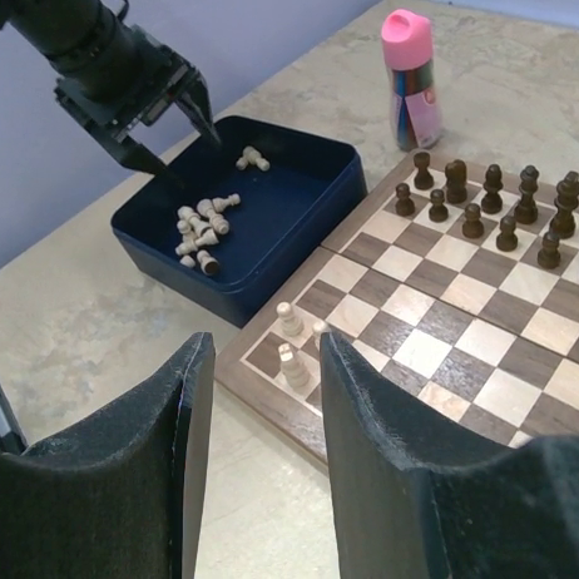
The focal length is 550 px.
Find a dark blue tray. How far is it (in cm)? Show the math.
Pixel: (275, 216)
Edges: (166, 283), (306, 133)
Size in pixels = sqrt((306 - 166)**2 + (283 - 133)**2) = 205 px
Actual size ~ 19.7 cm
Distance from the camera = focal length * actual size / size in pixels = 550 * 19.7 / 205 = 52.9 cm
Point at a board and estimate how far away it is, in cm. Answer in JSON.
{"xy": [537, 354], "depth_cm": 34.8}
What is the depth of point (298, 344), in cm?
40.9
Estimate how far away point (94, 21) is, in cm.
37.2
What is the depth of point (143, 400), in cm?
9.5
